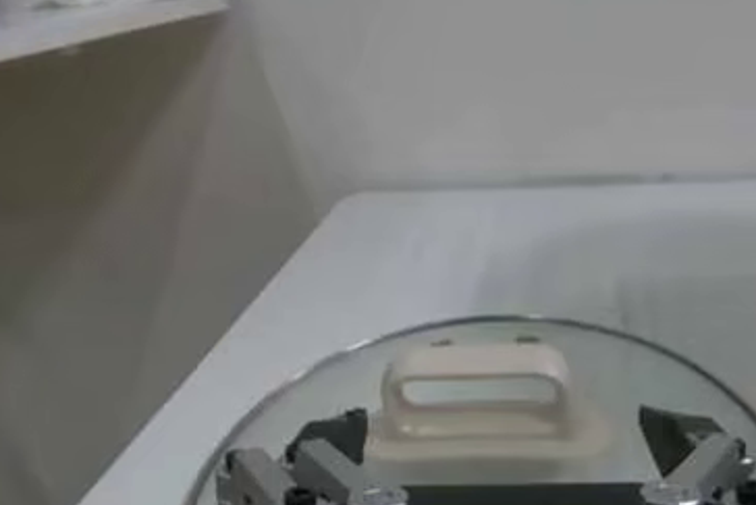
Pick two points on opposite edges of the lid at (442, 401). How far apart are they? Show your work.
Physical span ≈ 26.8 cm
Edges: (259, 407), (734, 394)
Span in the image = √((734 - 259)² + (407 - 394)²) = 475 px
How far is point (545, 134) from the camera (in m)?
0.681
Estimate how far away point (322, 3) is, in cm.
65.7
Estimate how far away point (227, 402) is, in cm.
41.0
